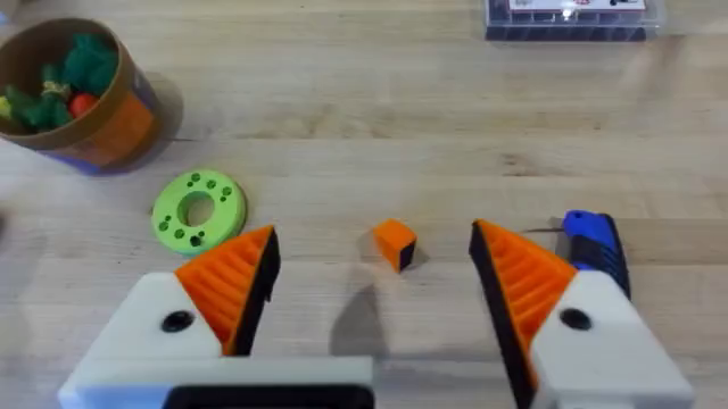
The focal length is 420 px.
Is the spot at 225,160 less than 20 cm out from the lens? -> No
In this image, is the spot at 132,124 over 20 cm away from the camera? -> Yes
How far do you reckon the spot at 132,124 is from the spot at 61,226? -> 13.2 cm
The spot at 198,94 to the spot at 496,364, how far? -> 43.2 cm
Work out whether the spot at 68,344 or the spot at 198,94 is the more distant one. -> The spot at 198,94
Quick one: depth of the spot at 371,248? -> 41.5 cm
